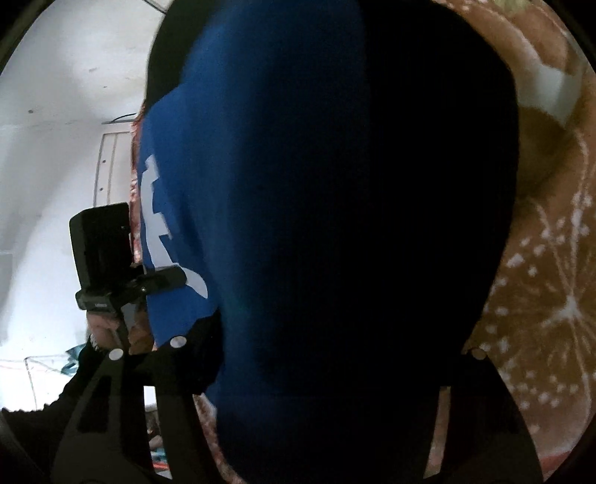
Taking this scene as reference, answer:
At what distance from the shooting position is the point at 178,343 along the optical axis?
9.6 cm

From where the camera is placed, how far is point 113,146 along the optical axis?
0.816m

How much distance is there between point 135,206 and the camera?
798 millimetres

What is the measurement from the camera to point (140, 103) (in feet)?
2.335

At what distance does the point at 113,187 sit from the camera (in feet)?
2.753

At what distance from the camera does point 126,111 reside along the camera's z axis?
741 millimetres
